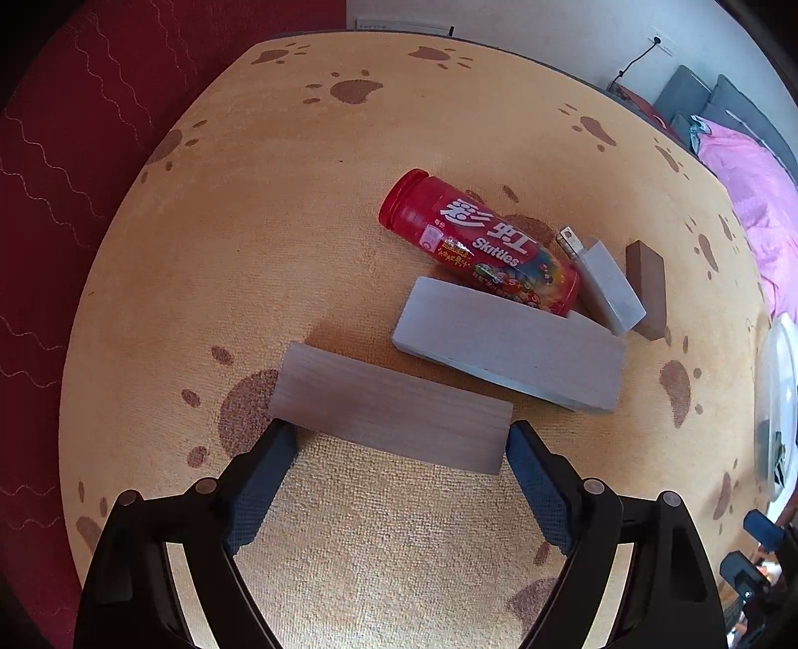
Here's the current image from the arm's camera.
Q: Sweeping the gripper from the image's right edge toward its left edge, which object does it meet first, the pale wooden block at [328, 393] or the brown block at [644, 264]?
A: The brown block
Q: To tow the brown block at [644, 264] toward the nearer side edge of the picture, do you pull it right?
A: Yes
